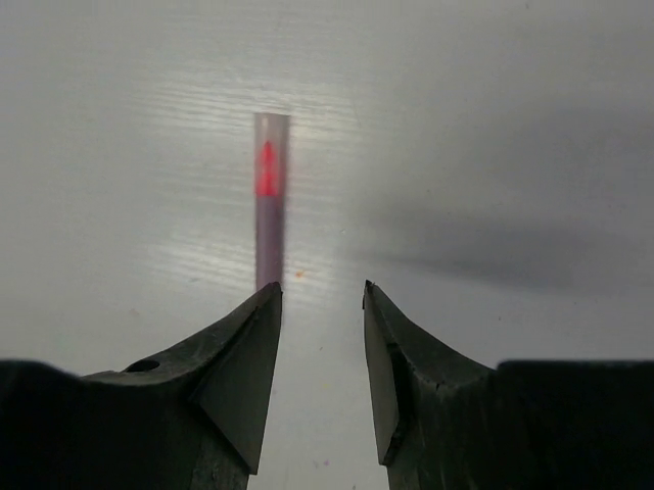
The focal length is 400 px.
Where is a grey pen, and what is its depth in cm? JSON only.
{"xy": [271, 127], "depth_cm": 18.4}
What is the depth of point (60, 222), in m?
0.217
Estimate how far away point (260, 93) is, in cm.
18.1
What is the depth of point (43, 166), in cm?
21.0
